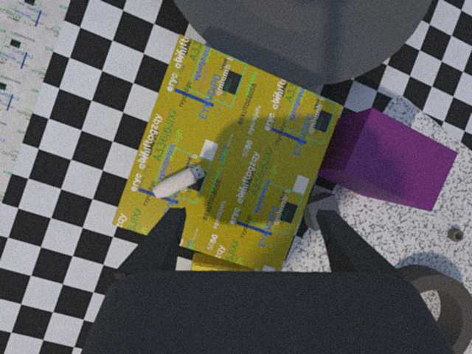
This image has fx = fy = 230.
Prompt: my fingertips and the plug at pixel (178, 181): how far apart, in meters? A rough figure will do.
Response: Roughly 0.05 meters.

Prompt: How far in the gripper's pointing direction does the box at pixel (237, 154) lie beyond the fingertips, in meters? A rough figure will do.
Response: About 0.05 meters, forward only.

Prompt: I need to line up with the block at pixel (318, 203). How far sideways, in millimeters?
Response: Approximately 69 millimeters to the right.

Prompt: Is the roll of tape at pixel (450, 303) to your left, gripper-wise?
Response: No.

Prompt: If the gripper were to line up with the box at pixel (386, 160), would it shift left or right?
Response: Right, no doubt.

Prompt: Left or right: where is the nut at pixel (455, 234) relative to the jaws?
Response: right

